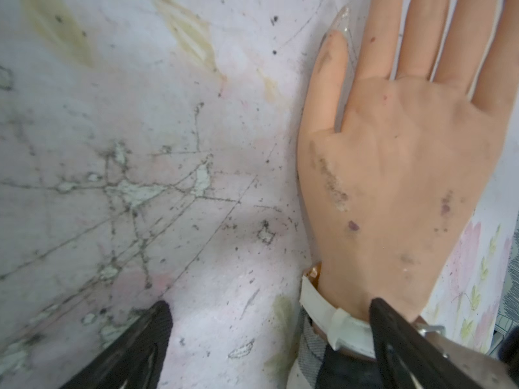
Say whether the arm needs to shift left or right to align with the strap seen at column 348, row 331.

Right

